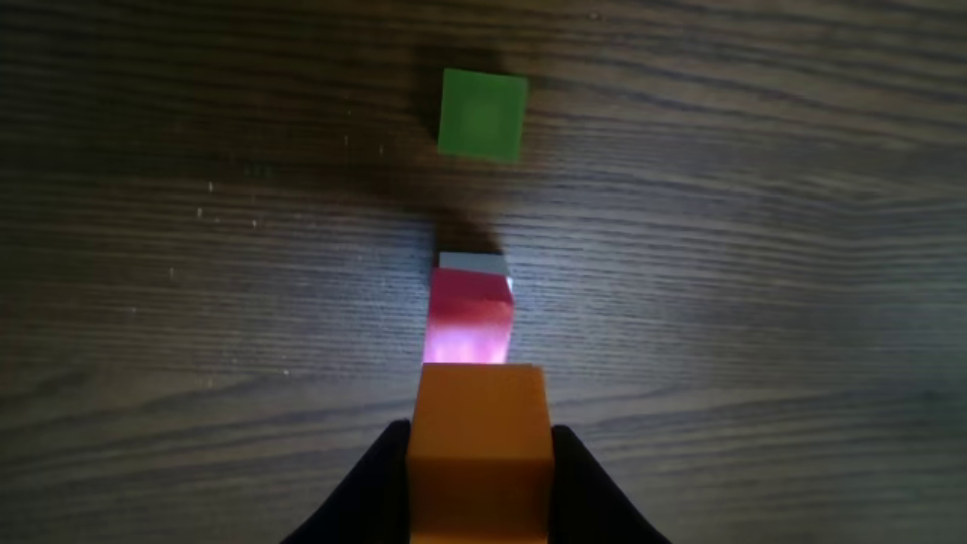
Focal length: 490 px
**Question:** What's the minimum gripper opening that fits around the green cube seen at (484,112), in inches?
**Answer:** It's about 1.0 in across.

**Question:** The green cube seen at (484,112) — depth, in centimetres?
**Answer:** Looks like 15.2 cm.

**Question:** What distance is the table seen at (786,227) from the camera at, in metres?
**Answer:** About 0.198 m from the camera.

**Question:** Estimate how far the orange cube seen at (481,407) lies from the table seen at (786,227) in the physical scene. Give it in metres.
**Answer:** It comes to 0.170 m.

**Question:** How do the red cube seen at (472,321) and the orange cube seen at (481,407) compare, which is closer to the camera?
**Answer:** It looks like the orange cube is nearer.

